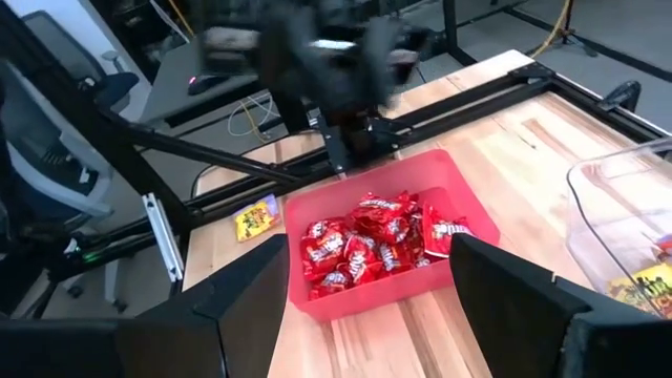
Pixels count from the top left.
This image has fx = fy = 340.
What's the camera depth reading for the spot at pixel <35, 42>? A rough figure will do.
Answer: Roughly 41 centimeters from the viewpoint.
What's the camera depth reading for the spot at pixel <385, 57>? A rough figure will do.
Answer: Roughly 24 centimeters from the viewpoint.
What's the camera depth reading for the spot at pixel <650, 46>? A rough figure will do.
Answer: Roughly 197 centimeters from the viewpoint.
